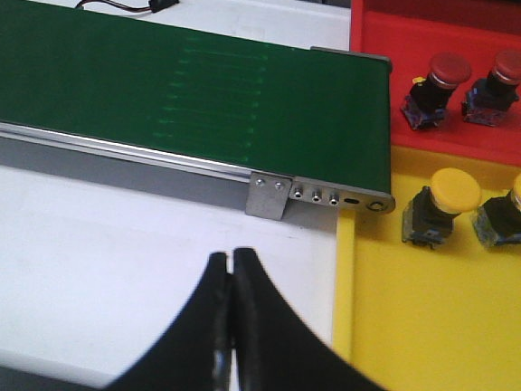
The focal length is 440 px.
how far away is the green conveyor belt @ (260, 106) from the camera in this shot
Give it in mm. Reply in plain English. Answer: Somewhere near 387 millimeters.
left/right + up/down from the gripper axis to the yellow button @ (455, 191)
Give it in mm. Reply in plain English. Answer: Move 165 millimeters to the right and 67 millimeters down.
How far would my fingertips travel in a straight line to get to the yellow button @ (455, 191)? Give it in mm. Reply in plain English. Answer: About 276 millimeters straight-line.
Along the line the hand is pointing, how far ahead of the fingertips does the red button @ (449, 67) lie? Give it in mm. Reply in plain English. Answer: Roughly 319 millimeters ahead of the tips.
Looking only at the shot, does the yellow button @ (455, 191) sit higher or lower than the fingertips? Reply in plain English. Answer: In the shot, the yellow button @ (455, 191) appears higher than the fingertips.
